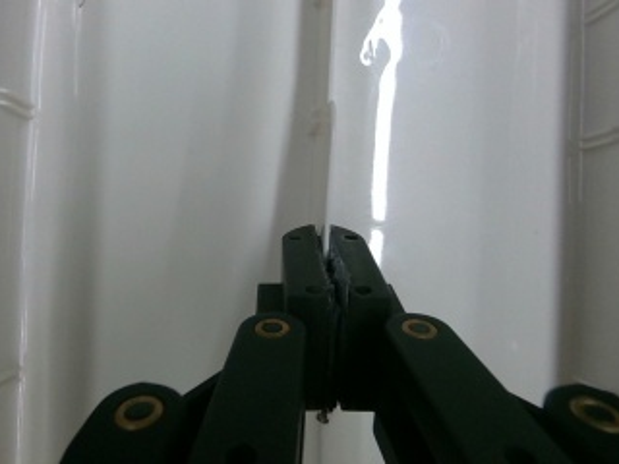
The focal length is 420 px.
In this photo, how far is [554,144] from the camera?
196 mm

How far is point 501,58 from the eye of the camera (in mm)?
193

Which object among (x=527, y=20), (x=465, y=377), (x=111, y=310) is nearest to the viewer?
(x=465, y=377)

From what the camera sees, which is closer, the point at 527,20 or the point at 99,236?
the point at 99,236

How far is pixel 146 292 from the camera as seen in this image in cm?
17.5

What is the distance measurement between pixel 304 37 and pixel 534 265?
0.472 ft

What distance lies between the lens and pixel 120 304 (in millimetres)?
173

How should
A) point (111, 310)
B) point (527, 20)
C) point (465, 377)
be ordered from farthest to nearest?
point (527, 20)
point (111, 310)
point (465, 377)

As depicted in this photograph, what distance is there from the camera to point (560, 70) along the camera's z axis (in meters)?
0.20

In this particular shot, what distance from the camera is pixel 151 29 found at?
17.7 centimetres

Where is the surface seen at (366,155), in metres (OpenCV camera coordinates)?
(0.024, -0.033, 0.183)

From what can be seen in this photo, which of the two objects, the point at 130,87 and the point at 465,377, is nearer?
the point at 465,377

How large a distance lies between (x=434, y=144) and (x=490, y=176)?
0.03 meters

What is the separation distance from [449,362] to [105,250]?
0.495 feet

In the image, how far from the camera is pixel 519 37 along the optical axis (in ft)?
0.64

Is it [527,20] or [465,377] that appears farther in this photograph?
[527,20]

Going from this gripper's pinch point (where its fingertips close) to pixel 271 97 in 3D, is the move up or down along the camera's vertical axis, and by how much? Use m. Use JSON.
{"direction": "up", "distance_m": 0.066}

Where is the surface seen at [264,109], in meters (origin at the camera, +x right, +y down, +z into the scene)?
(-0.020, -0.053, 0.181)

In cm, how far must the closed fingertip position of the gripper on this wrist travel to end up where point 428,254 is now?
8.8

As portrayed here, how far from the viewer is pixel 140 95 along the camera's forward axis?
17.6cm

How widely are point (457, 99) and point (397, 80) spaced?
0.093ft

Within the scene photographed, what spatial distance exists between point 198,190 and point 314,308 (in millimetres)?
110

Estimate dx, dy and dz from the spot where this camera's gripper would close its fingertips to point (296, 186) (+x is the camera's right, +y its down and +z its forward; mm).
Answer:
(-8, -27, 68)

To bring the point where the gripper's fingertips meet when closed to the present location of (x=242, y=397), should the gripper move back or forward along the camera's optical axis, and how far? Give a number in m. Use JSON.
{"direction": "back", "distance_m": 0.054}

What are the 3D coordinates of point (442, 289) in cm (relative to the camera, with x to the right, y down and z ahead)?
(5.7, 2.5, 18.7)

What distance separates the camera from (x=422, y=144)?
0.616ft

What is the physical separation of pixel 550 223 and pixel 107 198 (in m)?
0.20
